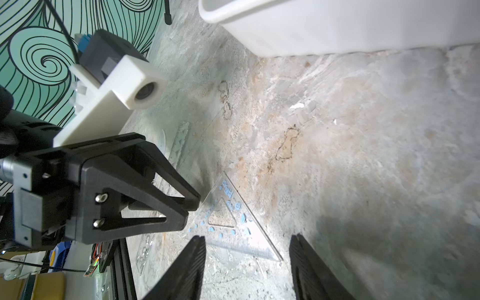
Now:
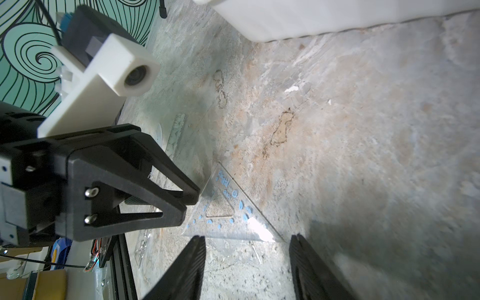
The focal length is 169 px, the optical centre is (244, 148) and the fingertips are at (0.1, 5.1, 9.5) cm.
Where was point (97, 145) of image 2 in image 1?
[107, 154]
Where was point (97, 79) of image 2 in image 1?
[110, 95]
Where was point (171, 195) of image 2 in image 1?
[174, 201]
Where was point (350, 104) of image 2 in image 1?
[355, 125]
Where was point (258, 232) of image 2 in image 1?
[263, 247]
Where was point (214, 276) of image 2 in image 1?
[217, 288]
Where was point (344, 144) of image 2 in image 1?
[349, 165]
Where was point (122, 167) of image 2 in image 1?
[131, 174]
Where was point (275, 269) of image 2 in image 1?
[280, 286]
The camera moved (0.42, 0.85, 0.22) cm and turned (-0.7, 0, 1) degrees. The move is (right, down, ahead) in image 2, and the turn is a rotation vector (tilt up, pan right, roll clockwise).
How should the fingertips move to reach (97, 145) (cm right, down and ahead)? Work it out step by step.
Match in image 1: (107, 154)
Lens distortion: small, but non-square pixels can throw off triangulation
Depth by eye: about 12.1 cm
Right of the camera = (x - centre x) * depth / focal length = (97 - 244) * 12.1 / 169 = -10.5 cm
Down from the camera = (y - centre y) * depth / focal length = (145 - 148) * 12.1 / 169 = -0.2 cm
Offset = (right, down, depth) - fingertips = (-10.5, -0.2, 12.1) - (0.1, 5.1, 9.5) = (-10.6, -5.3, 2.6) cm
Between the fingers? no
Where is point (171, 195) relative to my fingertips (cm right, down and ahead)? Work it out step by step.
Match in image 1: (174, 201)
Lens distortion: small, but non-square pixels can throw off triangulation
Depth by eye: about 13.4 cm
Right of the camera: about -5.8 cm
Down from the camera: about 3.5 cm
Offset = (right, down, depth) - fingertips = (-5.8, 3.5, 13.4) - (0.1, 5.1, 9.5) = (-5.9, -1.6, 3.9) cm
Between the fingers? no
